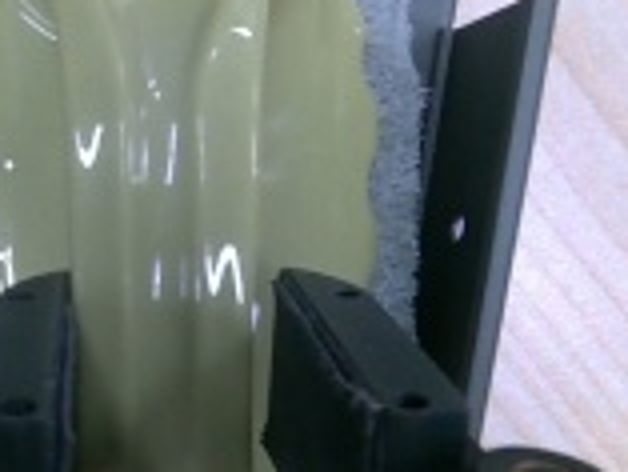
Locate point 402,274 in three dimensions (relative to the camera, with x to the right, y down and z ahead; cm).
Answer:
(1.2, 0.6, 13.6)

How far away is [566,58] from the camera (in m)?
0.162

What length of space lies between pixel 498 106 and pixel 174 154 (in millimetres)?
51

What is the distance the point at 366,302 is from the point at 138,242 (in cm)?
2.6

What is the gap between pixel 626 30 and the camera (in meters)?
0.163

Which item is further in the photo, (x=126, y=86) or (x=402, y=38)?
(x=402, y=38)

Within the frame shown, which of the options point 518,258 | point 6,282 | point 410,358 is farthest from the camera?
point 518,258

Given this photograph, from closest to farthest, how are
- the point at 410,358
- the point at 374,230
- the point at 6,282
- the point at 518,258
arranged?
the point at 410,358, the point at 6,282, the point at 374,230, the point at 518,258

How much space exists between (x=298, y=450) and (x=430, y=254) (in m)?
0.047

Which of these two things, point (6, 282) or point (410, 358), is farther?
point (6, 282)

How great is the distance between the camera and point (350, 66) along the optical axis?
0.416ft

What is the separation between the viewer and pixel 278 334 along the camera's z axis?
3.86 inches

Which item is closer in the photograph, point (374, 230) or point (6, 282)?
point (6, 282)

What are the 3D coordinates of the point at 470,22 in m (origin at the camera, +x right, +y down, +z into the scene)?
(0.025, -0.035, 0.158)

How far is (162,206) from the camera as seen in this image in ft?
0.308

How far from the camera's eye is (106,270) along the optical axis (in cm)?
9.3

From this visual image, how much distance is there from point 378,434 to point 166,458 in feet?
0.092

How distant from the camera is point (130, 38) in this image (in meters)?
0.094

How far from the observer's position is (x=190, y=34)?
9.6cm

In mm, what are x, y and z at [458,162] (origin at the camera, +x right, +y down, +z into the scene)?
(20, -11, 137)

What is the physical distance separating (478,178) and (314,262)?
27 mm

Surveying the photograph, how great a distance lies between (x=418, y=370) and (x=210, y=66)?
3.9 cm

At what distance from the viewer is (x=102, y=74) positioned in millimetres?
93
